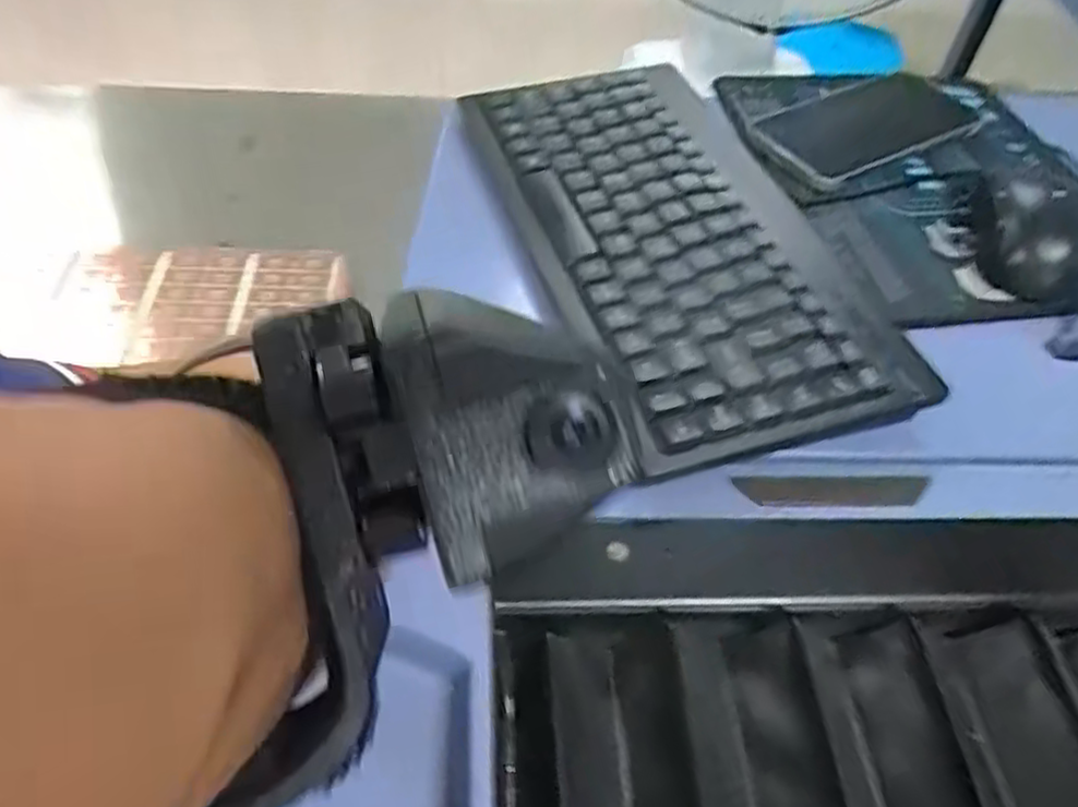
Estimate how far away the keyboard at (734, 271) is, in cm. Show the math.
Endpoints: (607, 72), (803, 443)
Real size ≈ 22.4 cm
Size in pixels = √((803 − 607)² + (443 − 72)²) = 420 px
Focal length ≈ 790 px
Depth = focal length × real size / size in pixels = 790 × 22.4 / 420 = 42.1 cm
